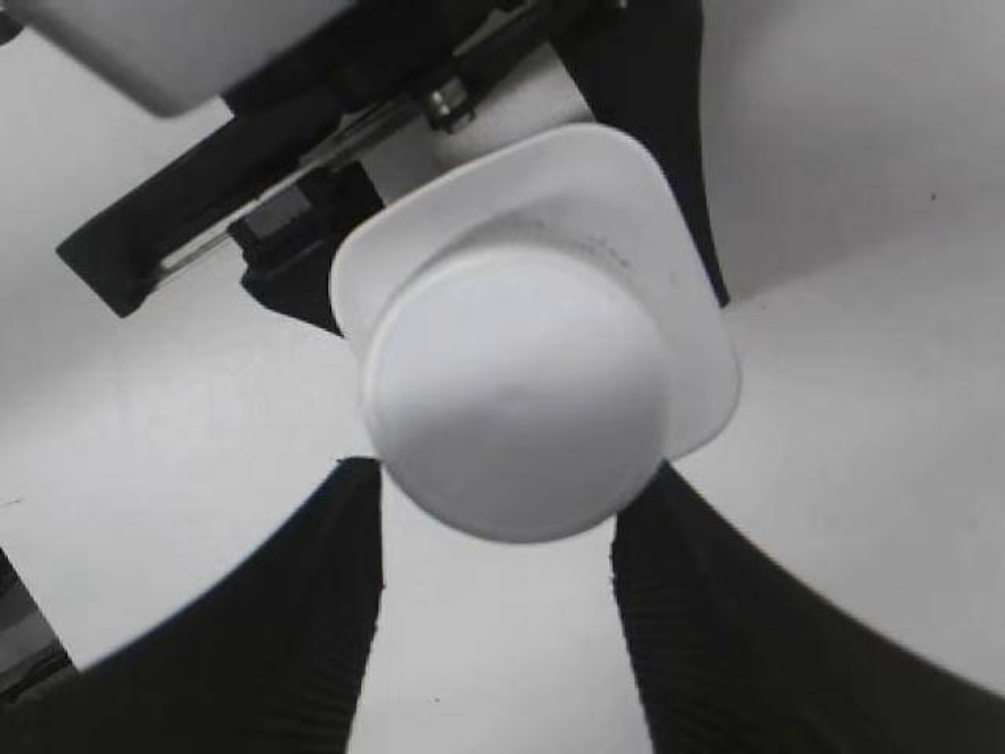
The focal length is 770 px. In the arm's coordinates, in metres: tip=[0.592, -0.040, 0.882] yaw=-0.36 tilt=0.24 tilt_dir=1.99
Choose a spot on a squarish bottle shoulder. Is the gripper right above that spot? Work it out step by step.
Squarish bottle shoulder: at (666, 267)
Going straight down, the gripper lands at: (498, 509)
Error right in the picture ≈ 0.024 m
Error up in the picture ≈ 0.038 m
Picture right, in the arm's axes = (cos(yaw), sin(yaw)) = (cos(-0.36), sin(-0.36)) = (0.936, -0.352)
Picture up, in the arm's axes = (-sin(yaw), cos(yaw)) = (0.352, 0.936)
Move = error right * picture right + error up * picture up = 0.024 * (0.936, -0.352) + 0.038 * (0.352, 0.936) = (0.036, 0.027) m
New position = tip + move = (0.592, -0.040) + (0.036, 0.027) = (0.628, -0.013) m
Distance to move = sqrt(0.036^2 + 0.027^2) = 0.045 m
Lined up (within 0.02 m)? 0.045 >= 0.02, so no
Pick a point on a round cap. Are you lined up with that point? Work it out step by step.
Round cap: at (512, 391)
Going straight down, the gripper lands at: (498, 509)
Error right in the picture ≈ 0.005 m
Error up in the picture ≈ 0.026 m
Picture right, in the arm's axes = (cos(yaw), sin(yaw)) = (cos(-0.36), sin(-0.36)) = (0.936, -0.352)
Picture up, in the arm's axes = (-sin(yaw), cos(yaw)) = (0.352, 0.936)
Move = error right * picture right + error up * picture up = 0.005 * (0.936, -0.352) + 0.026 * (0.352, 0.936) = (0.014, 0.023) m
New position = tip + move = (0.592, -0.040) + (0.014, 0.023) = (0.606, -0.017) m
Distance to move = sqrt(0.014^2 + 0.023^2) = 0.027 m
Lined up (within 0.02 m)? 0.027 >= 0.02, so no
